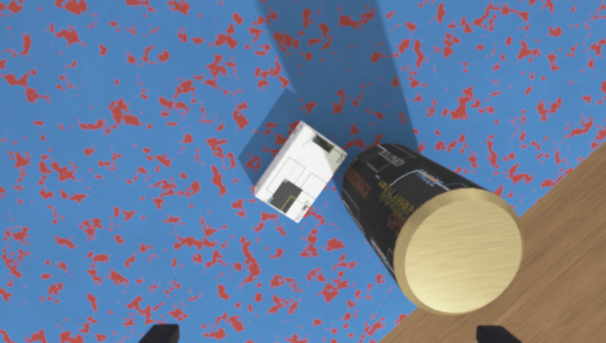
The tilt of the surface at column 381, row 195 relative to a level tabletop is 90 deg.
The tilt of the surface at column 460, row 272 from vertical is 90 deg.
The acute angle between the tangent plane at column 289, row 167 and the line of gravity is 90 deg.
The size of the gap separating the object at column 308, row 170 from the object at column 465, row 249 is 11 millimeters.
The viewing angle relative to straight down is 16 deg.
